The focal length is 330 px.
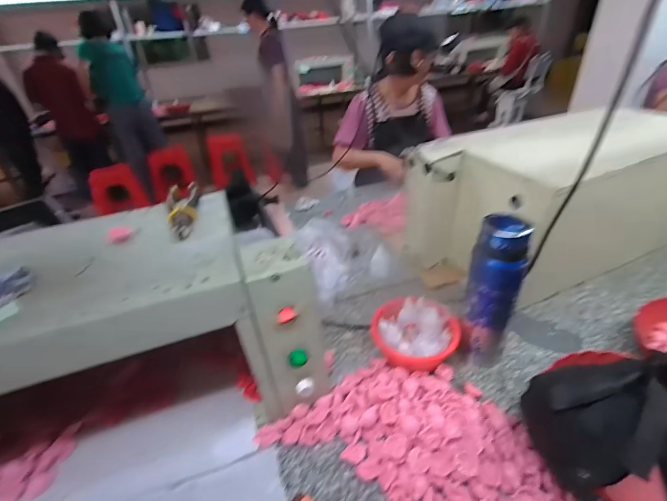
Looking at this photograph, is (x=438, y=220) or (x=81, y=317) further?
(x=438, y=220)

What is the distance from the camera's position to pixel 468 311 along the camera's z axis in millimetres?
557

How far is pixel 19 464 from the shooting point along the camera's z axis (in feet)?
1.632

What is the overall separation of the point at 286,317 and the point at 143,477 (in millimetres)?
329

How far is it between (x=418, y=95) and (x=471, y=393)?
1.251 m

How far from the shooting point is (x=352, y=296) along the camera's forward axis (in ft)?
2.599

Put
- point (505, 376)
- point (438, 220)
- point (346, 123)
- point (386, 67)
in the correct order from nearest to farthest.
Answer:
point (505, 376) < point (438, 220) < point (386, 67) < point (346, 123)

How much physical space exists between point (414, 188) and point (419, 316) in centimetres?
28.9

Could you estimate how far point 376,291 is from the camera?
806 millimetres

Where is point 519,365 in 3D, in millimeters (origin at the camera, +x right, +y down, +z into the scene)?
(337, 207, 600)

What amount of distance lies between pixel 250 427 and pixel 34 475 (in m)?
0.319

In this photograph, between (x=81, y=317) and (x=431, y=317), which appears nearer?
(x=81, y=317)

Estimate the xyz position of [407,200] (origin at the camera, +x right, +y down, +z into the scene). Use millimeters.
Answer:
(174, -118, 778)

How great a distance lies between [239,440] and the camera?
0.528m

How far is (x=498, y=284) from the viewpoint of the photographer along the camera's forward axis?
19.74 inches

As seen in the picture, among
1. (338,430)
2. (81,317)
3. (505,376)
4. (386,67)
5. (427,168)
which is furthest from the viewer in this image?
(386,67)

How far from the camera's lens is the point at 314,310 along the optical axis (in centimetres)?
44.5

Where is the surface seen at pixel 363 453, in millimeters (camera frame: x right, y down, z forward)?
(44, 295, 482)

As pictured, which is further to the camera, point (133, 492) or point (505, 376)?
point (505, 376)

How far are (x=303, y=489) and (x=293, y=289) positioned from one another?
287mm

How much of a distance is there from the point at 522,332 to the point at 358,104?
1139 millimetres

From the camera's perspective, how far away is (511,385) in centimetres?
56.3

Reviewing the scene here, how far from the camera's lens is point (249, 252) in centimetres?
43.2
